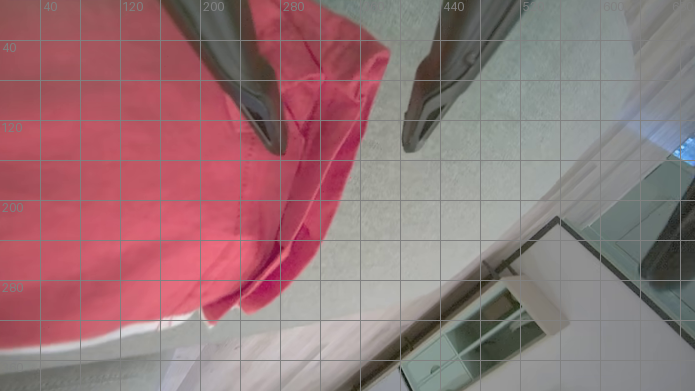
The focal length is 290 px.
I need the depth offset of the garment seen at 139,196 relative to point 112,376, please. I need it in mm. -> -276
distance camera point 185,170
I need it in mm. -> 84
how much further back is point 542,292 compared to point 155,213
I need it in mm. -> 1754
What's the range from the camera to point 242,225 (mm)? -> 100
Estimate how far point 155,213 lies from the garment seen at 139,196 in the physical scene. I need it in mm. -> 7
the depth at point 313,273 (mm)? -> 260
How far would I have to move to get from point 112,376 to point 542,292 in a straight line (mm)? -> 2146
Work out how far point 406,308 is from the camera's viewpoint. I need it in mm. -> 1827
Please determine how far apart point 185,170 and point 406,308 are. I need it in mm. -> 1920
